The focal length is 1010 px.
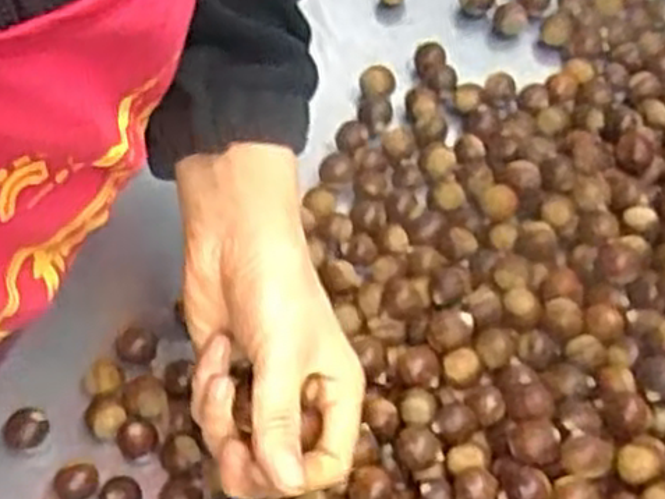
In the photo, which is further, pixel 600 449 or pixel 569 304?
pixel 569 304

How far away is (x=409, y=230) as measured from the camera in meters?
0.613

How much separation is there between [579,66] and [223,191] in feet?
1.063

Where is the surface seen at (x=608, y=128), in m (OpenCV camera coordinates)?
(0.175, -0.077, 0.649)

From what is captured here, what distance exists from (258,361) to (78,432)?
0.168 m

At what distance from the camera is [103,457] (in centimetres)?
55.4

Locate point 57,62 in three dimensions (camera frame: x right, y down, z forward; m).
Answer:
(-0.078, -0.053, 0.281)

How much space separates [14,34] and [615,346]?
0.397 metres

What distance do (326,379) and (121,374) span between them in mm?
151

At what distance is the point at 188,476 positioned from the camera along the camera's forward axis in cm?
52.6

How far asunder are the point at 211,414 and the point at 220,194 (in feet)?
0.329

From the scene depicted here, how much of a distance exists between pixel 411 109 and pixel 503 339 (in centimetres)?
18.1

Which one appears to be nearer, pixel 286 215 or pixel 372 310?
pixel 286 215

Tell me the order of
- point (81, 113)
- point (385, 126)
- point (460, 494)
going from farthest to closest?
point (385, 126) > point (460, 494) > point (81, 113)

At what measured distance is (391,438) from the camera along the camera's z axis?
53.6 cm

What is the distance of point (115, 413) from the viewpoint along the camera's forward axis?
53.9 cm

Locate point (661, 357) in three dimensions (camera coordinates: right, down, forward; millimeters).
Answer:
(171, 56, 538)

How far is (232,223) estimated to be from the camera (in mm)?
458

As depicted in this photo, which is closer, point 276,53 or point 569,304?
point 276,53

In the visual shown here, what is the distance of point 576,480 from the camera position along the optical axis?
0.497 m

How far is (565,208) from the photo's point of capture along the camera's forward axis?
1.977 ft

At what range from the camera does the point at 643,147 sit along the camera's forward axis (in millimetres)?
629

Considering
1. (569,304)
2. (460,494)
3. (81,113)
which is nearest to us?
(81,113)
